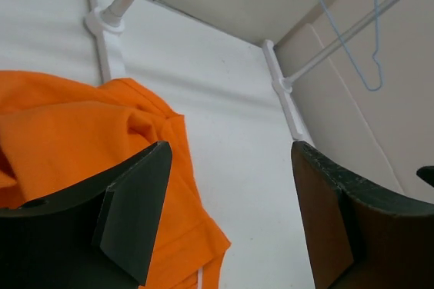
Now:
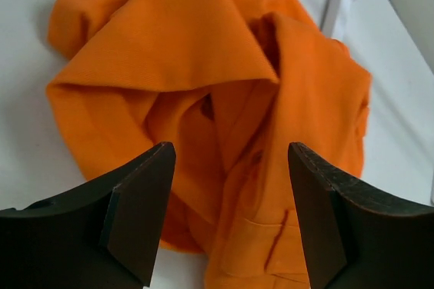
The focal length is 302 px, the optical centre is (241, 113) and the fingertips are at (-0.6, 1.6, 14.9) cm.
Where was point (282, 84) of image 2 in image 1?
[20, 182]
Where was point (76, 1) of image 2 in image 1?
out of view
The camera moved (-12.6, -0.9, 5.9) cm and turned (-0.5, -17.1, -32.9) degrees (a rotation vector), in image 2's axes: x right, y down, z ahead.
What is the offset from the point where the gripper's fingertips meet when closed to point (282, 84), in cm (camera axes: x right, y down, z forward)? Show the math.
In image 1: (20, 182)
Lens distortion: small
With the camera's turn undone = (20, 182) rotated by (0.5, 17.1, 32.9) degrees = (132, 81)
Parallax in x = 132 − 282 = -150 px
Pixels from centre = 132 − 241 = -109 px
Depth = (focal length × move right − pixels from centre × move ahead) / parallax = (302 × (-12.6) − (-109) × 5.9) / (-150) = (-3805.2 − (-643.1)) / (-150) = -3162.1 / (-150) = 21.1 cm
Right of the camera = (x − centre x) × depth / focal length = (282 − 241) × 21.1 / 302 = 2.9 cm
Down from the camera = (y − centre y) × depth / focal length = (84 − 113) × 21.1 / 302 = -2.0 cm
From the fingertips = (right, down, depth) − fingertips = (2.9, -2.0, 21.1) − (-0.6, 1.6, 14.9) = (3.5, -3.6, 6.2) cm
Would the fingertips close on that exact spot? no
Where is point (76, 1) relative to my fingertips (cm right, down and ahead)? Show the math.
In image 1: out of view, so can't triangulate
Depth ≈ 20.4 cm
Right of the camera ≈ -11.3 cm
Down from the camera ≈ -7.7 cm
From the fingertips = (right, down, depth) − fingertips = (-11.3, -7.7, 20.4) − (-0.6, 1.6, 14.9) = (-10.7, -9.3, 5.5) cm
Would the fingertips close on that exact spot? no
